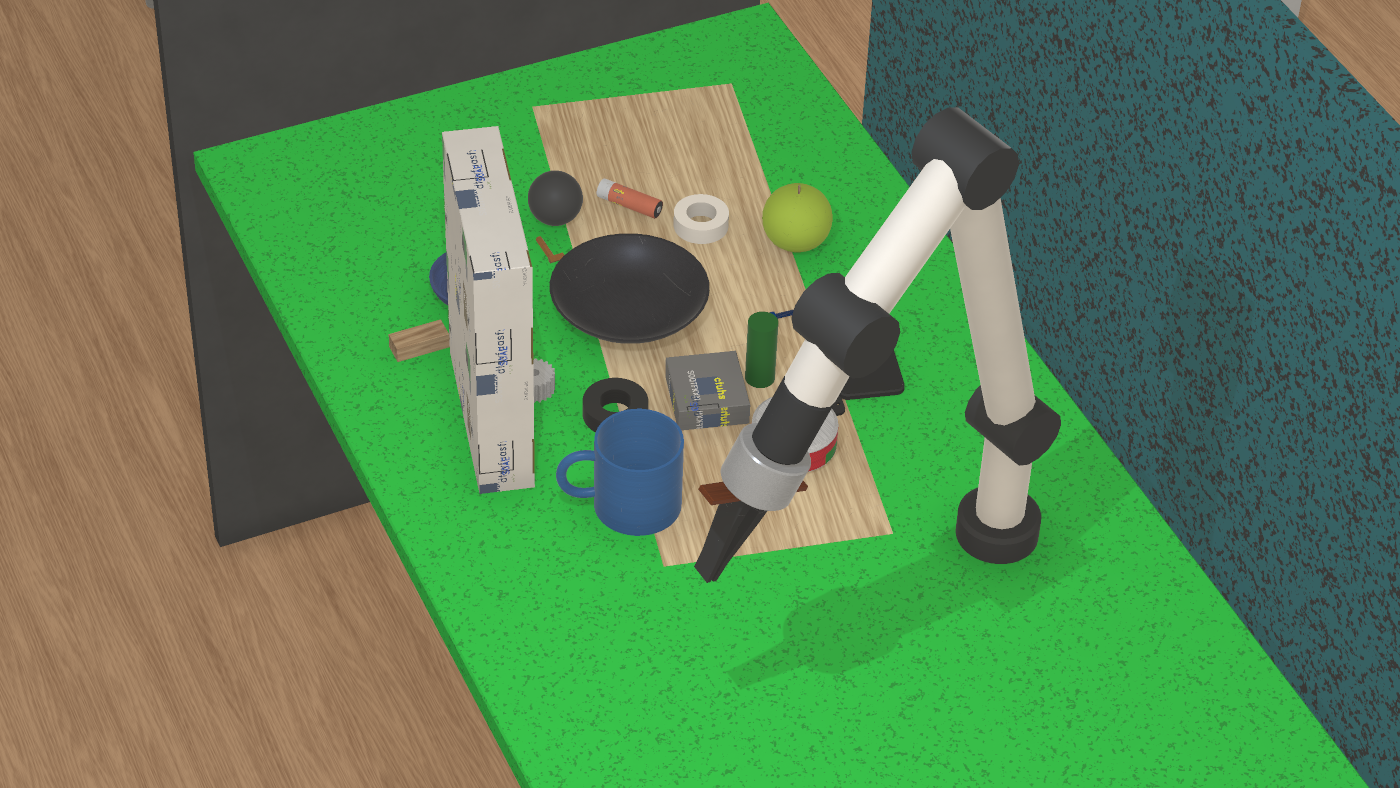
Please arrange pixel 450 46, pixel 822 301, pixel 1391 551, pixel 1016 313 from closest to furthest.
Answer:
pixel 822 301 → pixel 1016 313 → pixel 1391 551 → pixel 450 46

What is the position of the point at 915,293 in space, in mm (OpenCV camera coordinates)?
(224, -105, 3282)

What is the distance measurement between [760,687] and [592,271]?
575 millimetres

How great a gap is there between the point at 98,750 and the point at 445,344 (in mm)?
794

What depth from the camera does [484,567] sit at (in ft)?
9.809

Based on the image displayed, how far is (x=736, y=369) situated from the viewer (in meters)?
3.153

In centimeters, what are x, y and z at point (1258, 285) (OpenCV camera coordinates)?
(54.1, -10.5, 305.7)

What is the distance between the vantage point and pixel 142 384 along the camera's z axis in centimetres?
410.3

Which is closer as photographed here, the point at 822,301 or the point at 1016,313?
the point at 822,301

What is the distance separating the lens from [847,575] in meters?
2.996

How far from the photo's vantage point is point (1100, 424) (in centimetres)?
346.6

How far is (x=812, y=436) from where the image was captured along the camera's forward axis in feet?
8.618

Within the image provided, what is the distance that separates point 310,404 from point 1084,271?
984mm

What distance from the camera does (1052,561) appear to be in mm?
3016

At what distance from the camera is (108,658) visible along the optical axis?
376.8 centimetres

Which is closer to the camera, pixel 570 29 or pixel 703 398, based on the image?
pixel 703 398

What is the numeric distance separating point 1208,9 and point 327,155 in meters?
0.984
